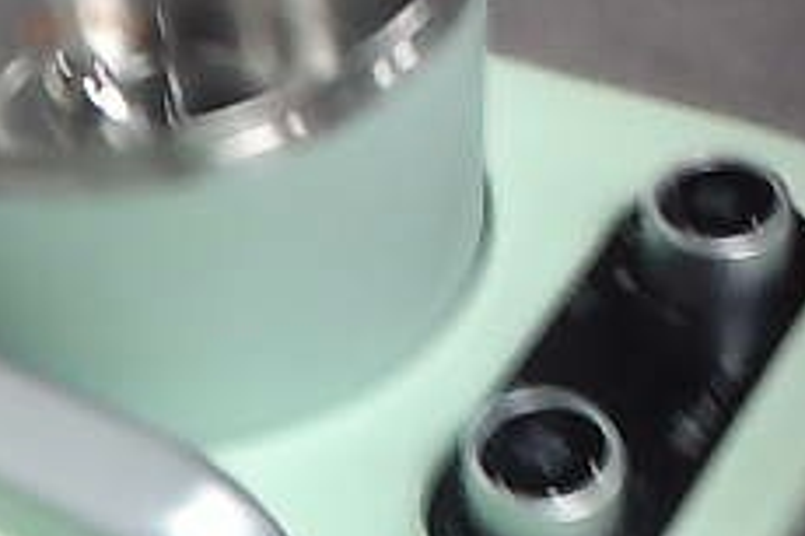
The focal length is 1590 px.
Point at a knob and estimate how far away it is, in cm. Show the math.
Position in the image: (544, 450)
Endpoints: (463, 476), (624, 476)
Size in pixels = 624 - 463 = 161 px
Real size ~ 3.2 cm
Distance from the camera = focal length * real size / size in pixels = 1590 * 3.2 / 161 = 31.6 cm
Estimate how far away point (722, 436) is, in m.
0.346
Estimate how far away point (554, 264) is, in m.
0.391
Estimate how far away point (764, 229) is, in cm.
36.2
